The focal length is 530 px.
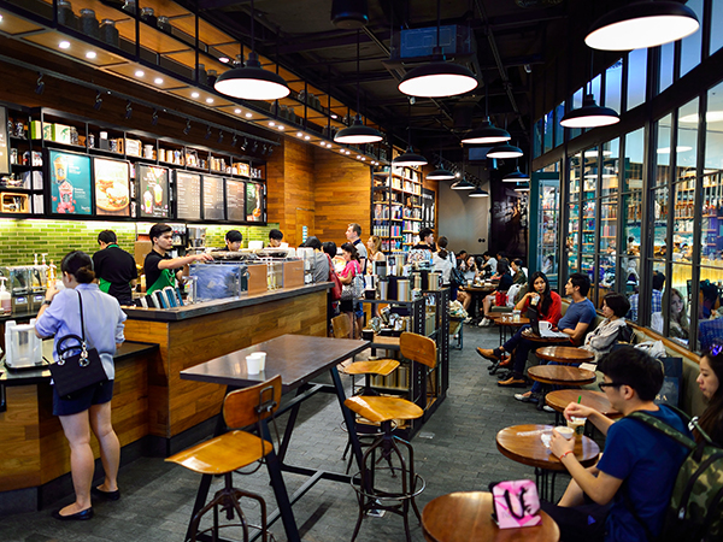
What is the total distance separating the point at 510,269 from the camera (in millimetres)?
11692

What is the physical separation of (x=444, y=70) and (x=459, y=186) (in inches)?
414

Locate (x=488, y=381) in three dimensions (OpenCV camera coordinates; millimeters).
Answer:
(1616, 1407, 6819)

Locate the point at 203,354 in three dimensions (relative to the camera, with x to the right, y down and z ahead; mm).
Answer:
(-1370, 724, 4513)

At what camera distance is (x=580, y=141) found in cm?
801

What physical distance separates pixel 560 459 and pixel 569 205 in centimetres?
723

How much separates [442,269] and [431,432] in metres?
5.04

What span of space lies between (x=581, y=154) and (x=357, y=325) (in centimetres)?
426

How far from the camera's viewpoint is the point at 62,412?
315 centimetres

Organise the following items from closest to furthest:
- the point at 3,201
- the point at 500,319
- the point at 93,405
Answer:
the point at 93,405, the point at 3,201, the point at 500,319

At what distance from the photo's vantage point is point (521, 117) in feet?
42.4

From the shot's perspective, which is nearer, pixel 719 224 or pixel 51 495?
pixel 51 495

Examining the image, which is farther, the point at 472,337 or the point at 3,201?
the point at 472,337

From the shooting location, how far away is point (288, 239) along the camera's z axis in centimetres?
1114

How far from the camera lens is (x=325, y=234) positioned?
41.4 feet

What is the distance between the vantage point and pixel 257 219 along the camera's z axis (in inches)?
415

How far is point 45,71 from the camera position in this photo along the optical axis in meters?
6.03

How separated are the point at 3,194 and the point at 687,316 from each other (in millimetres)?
7191

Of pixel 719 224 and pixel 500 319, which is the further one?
pixel 500 319

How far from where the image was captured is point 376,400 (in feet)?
11.8

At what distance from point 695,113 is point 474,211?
15.4m

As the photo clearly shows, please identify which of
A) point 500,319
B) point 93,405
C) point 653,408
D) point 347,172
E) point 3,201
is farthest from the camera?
point 347,172

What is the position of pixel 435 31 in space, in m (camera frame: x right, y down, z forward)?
(0.84, -2.74, 6.09)
